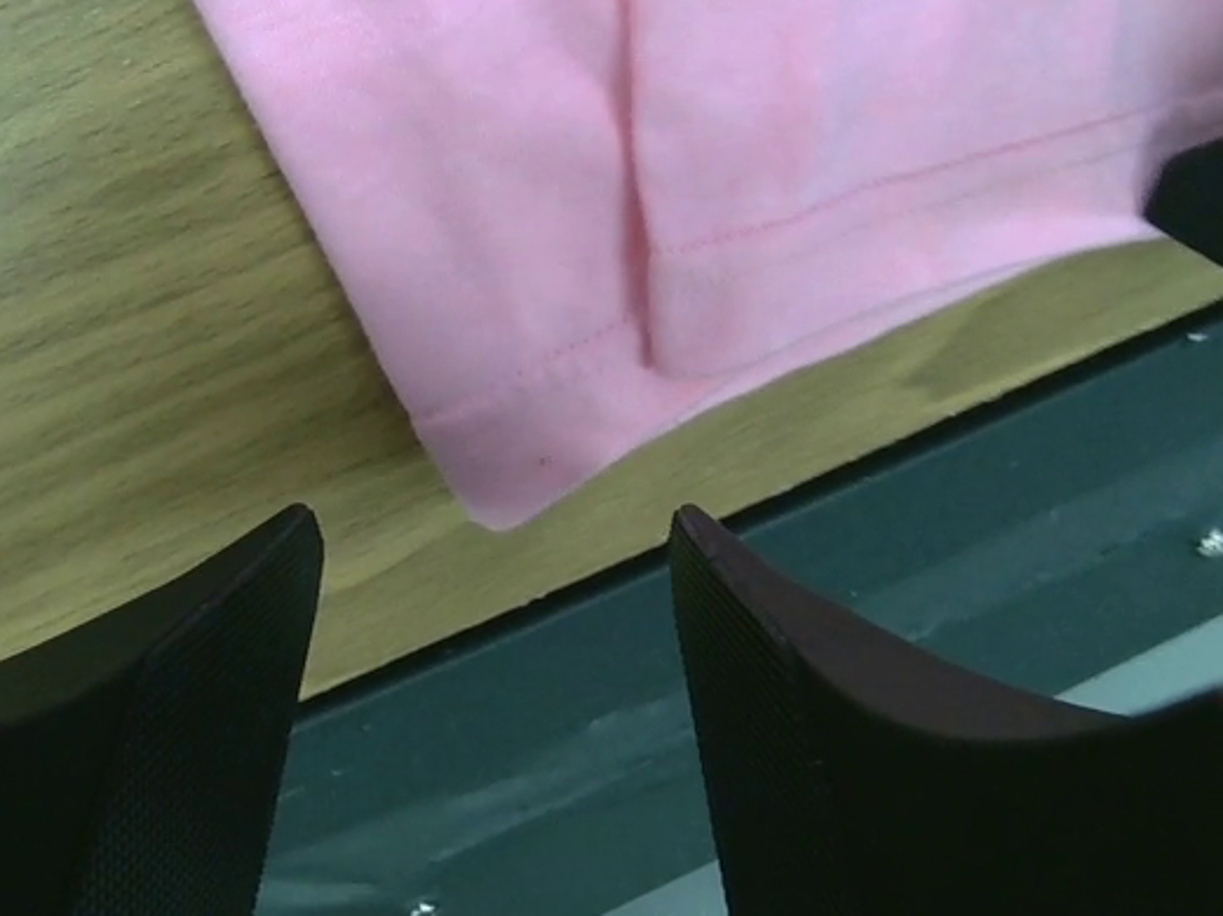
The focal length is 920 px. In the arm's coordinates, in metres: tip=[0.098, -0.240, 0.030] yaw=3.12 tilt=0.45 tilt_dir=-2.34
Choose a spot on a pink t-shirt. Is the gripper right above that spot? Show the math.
Pink t-shirt: at (644, 120)
Going straight down, the gripper lands at: (462, 473)
Offset right in the image ≈ 0.031 m
Offset up in the image ≈ 0.059 m
Image right, in the arm's axes = (cos(yaw), sin(yaw)) = (cos(3.12), sin(3.12)) = (-1.000, 0.022)
Image up, in the arm's axes = (-sin(yaw), cos(yaw)) = (-0.022, -1.000)
Move = offset right × image right + offset up × image up = 0.031 × (-1.000, 0.022) + 0.059 × (-0.022, -1.000) = (-0.032, -0.058) m
New position = tip + move = (0.098, -0.240) + (-0.032, -0.058) = (0.066, -0.298) m
Distance to move = √((-0.032)² + (-0.058)²) = 0.066 m
Lined up (within 0.02 m)? 0.066 ≥ 0.02, so no
